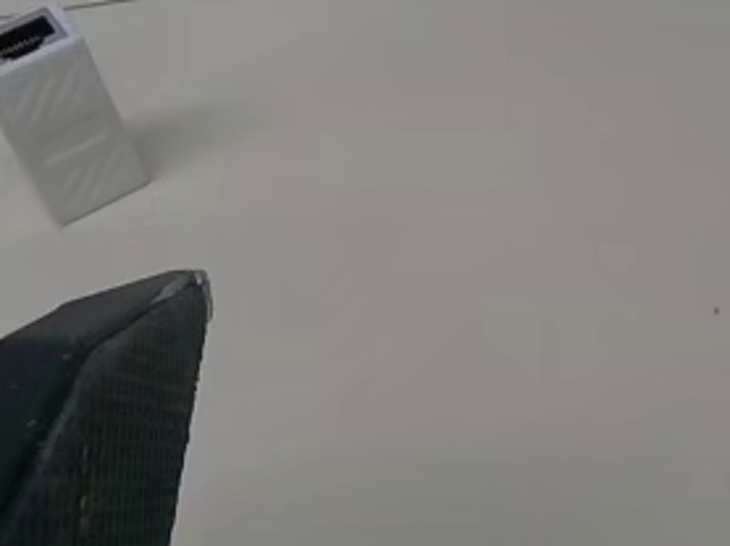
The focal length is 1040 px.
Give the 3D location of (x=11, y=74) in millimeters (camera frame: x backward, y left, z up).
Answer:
(-186, 61, 35)

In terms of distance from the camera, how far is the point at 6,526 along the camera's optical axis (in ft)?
0.213

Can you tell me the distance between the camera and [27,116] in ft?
0.636

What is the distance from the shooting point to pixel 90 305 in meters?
0.092

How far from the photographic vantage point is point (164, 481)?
9.2cm

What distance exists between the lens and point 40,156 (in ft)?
0.658

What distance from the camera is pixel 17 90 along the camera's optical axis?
0.618 ft

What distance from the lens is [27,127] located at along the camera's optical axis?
0.640 ft

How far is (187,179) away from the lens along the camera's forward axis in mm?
212

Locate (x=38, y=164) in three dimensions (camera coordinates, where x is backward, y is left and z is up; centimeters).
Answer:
(-20.1, 6.1, 2.1)

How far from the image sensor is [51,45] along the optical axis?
0.189 metres
